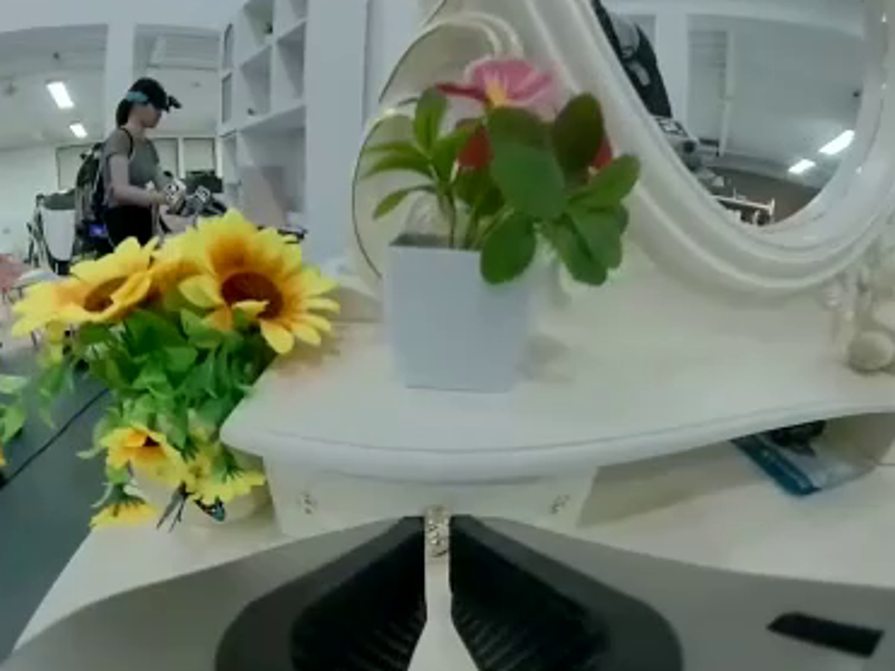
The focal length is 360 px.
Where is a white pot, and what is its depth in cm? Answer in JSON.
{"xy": [461, 312], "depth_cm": 15.2}
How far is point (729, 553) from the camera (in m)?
0.177
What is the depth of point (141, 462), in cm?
12.4
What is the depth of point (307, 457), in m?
0.137
